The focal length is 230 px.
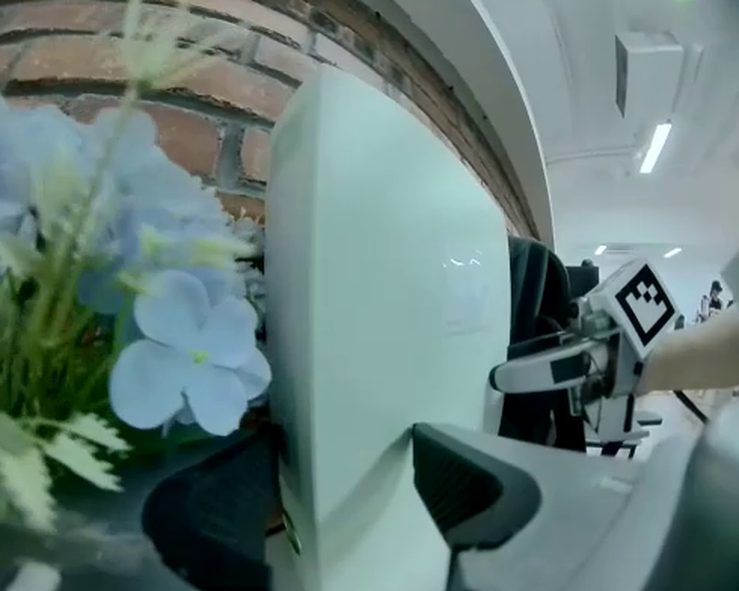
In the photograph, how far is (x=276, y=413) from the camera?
0.260ft

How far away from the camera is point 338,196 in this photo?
2.74 inches

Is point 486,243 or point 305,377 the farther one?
point 486,243

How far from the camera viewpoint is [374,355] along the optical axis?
7.7cm

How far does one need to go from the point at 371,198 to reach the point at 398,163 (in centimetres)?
2.7

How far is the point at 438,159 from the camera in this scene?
111 mm

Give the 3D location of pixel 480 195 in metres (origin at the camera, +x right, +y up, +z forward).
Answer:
(0.073, 0.066, 0.138)

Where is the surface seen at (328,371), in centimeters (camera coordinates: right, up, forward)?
(-1.2, -2.3, 6.4)

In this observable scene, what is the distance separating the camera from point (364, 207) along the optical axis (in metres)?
0.076

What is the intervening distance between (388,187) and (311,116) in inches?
1.52

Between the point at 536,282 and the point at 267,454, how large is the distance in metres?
0.448

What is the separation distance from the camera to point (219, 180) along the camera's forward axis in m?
0.121

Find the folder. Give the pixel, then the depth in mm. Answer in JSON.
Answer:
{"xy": [382, 296], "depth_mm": 80}

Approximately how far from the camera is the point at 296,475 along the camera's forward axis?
0.067 metres

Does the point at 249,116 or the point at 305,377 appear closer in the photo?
the point at 305,377

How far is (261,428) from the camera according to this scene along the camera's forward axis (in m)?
0.071

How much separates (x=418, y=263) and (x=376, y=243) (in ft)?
0.080

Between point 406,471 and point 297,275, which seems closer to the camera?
point 297,275
